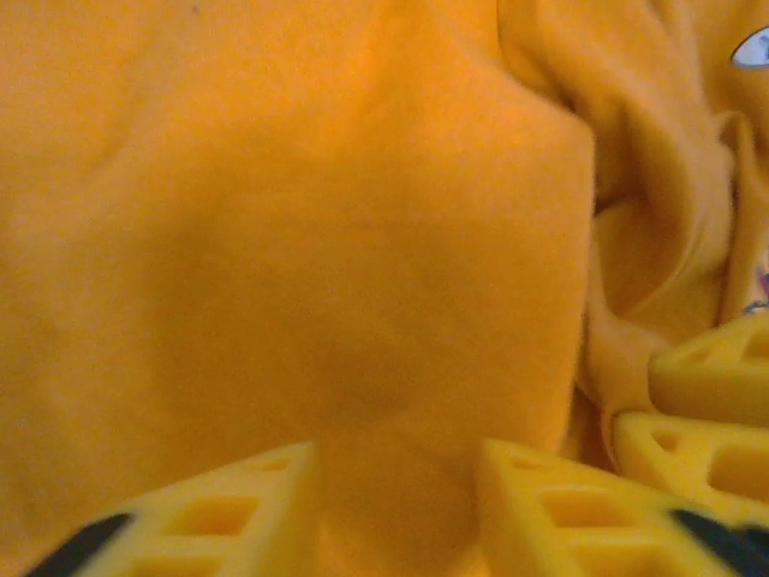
Query: distance left right from fingers to the cloth near (367,227) (centimetres)?
Result: left: 0.7 centimeters
Query: In the wrist cam view, is the cloth near (367,227) up or down from where the gripper points, and by how much (centimetres)?
Result: up: 3.8 centimeters
Query: how far do I still have to push forward to be even with the cloth near (367,227)
I need it in centimetres.
Result: 3.4 centimeters
